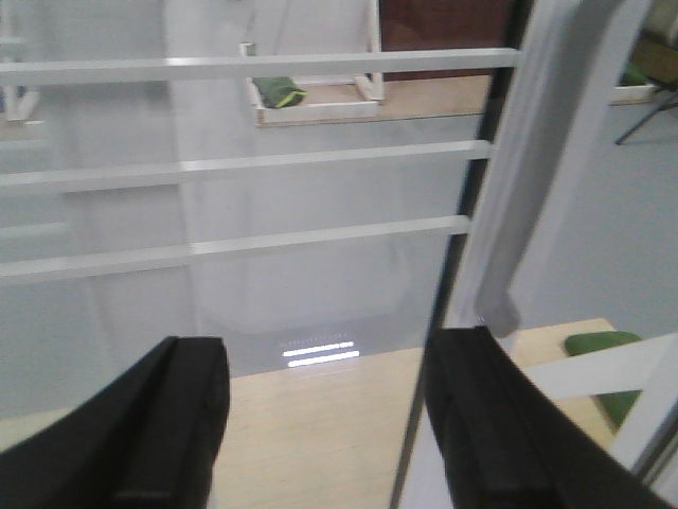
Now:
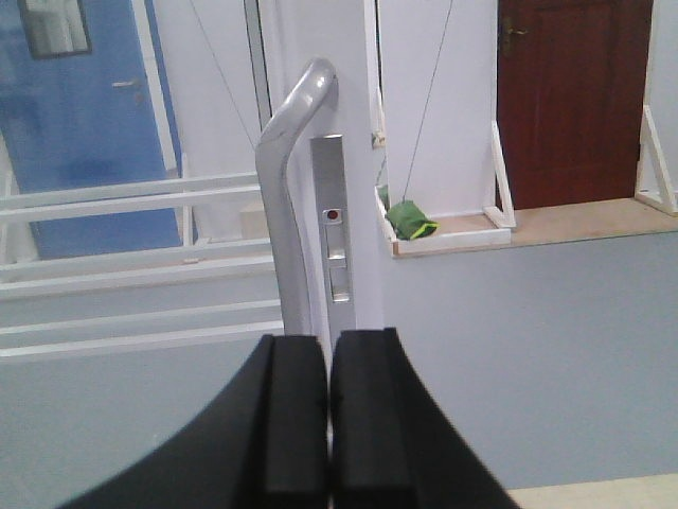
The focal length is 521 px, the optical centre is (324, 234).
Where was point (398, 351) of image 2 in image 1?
on the gripper
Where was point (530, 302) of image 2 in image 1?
[388, 179]
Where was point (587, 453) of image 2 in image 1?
hidden
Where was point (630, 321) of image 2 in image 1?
hidden
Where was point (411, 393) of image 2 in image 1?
on the gripper
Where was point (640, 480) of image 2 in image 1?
hidden
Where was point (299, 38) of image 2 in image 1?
out of view
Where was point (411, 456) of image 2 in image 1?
on the gripper
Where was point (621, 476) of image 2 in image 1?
hidden
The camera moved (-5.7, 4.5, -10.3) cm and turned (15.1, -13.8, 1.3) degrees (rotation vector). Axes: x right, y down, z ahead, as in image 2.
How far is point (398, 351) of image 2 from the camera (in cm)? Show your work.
Match in image 1: it moves with the camera, so can't triangulate
Depth ≈ 10.6 cm
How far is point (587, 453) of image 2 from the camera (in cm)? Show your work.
Match in image 1: hidden, so can't triangulate
Depth ≈ 138.1 cm
